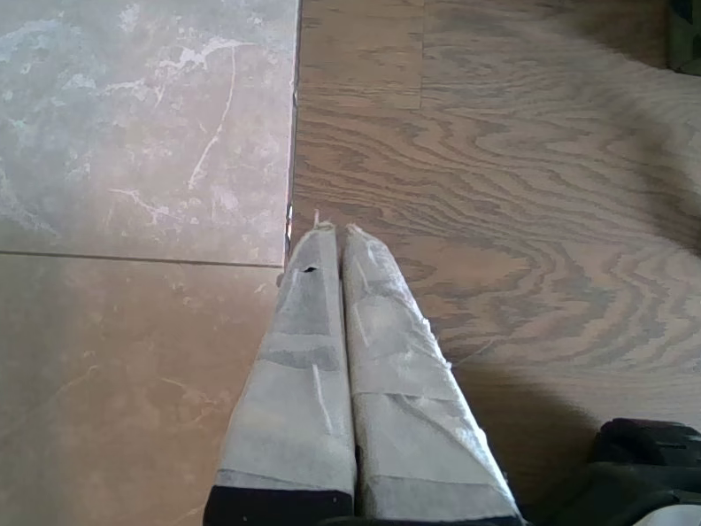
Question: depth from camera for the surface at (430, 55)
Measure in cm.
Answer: 60.9 cm

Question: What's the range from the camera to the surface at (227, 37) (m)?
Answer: 0.587 m

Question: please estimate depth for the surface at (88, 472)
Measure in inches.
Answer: 21.8 in

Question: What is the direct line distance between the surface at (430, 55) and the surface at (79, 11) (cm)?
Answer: 37.1 cm

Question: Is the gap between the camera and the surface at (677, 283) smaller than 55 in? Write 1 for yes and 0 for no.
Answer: 1

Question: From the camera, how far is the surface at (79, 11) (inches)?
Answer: 22.5 in

